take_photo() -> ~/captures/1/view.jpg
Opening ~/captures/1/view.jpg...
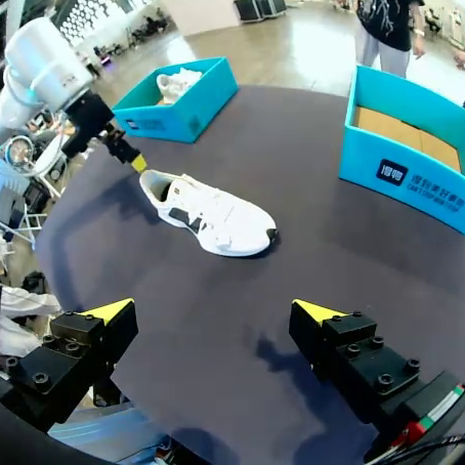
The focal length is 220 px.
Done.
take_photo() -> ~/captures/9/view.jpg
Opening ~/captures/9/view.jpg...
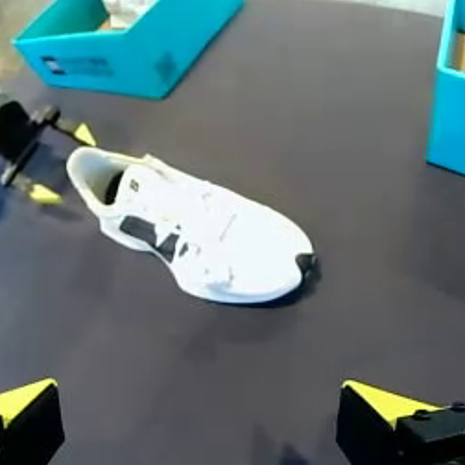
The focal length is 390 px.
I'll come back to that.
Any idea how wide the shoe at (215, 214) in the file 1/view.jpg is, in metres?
0.098 m
